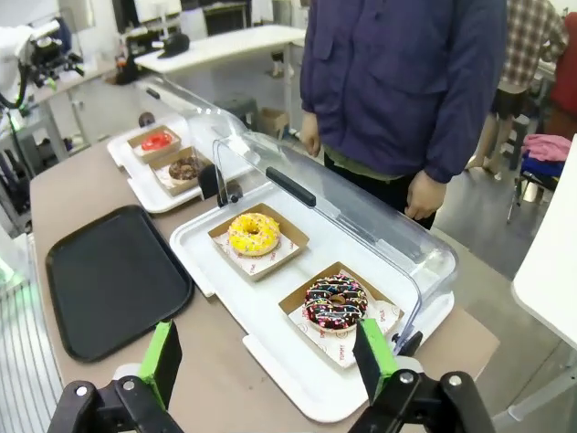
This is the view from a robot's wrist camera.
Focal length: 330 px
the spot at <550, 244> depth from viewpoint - 564 mm
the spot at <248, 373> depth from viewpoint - 428 mm
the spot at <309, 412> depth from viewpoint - 373 mm
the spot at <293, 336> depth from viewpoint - 466 mm
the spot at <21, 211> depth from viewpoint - 1599 mm
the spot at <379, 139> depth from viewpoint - 632 mm
